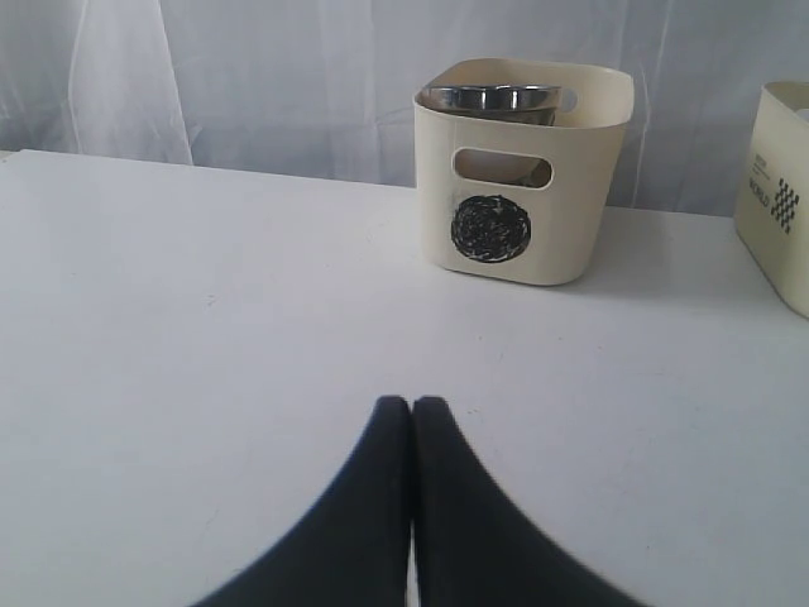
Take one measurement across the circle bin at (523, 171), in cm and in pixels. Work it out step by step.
Actual size ≈ 18.0 cm
Edge pixels: (416, 163), (611, 179)
Apparent size = √((611 - 416)² + (179 - 163)²) = 196 px
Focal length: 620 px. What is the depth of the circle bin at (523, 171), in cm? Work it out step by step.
Distance from the camera = focal length · actual size / apparent size = 620 · 18.0 / 196 = 56.9 cm
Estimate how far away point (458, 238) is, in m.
0.592
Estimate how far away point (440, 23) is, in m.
0.771
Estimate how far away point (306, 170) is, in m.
0.898
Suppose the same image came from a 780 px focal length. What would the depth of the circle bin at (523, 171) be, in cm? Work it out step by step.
Distance from the camera = focal length · actual size / apparent size = 780 · 18.0 / 196 = 71.6 cm
